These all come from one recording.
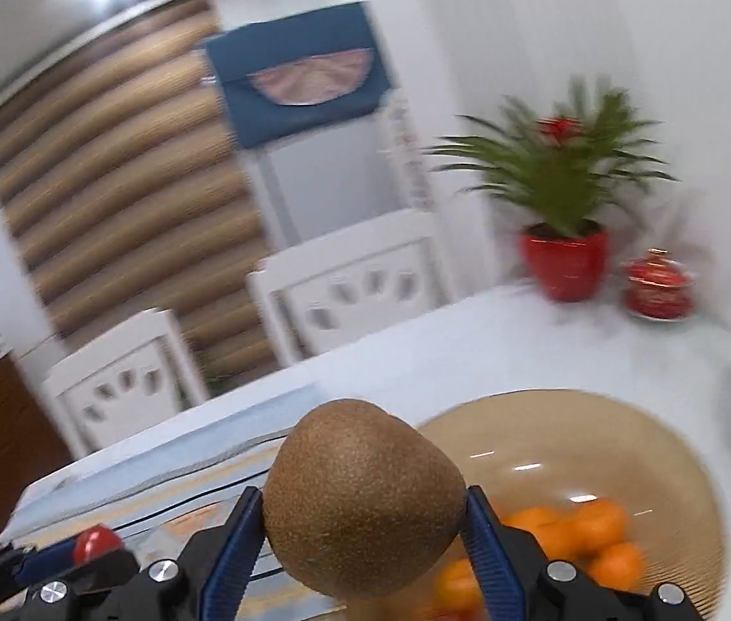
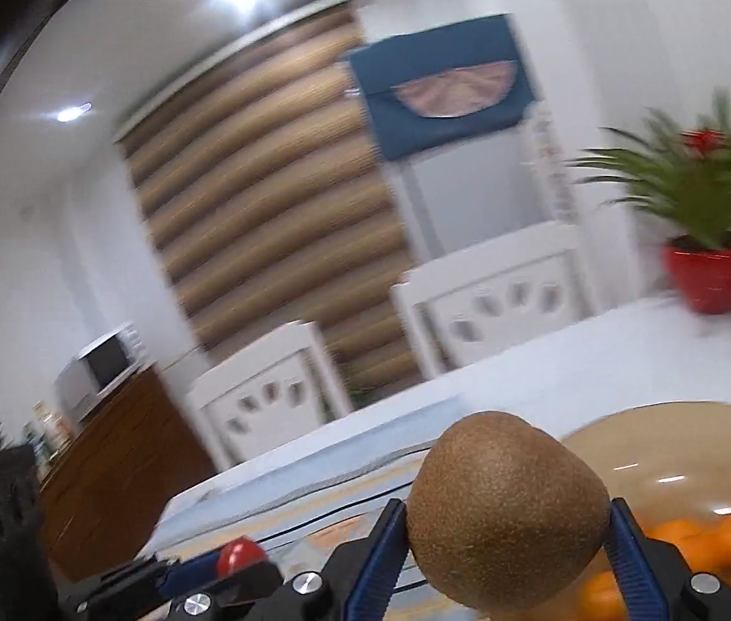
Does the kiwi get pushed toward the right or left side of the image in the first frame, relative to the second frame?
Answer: left
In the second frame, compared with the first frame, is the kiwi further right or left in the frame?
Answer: right
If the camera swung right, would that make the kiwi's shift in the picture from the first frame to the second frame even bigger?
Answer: no
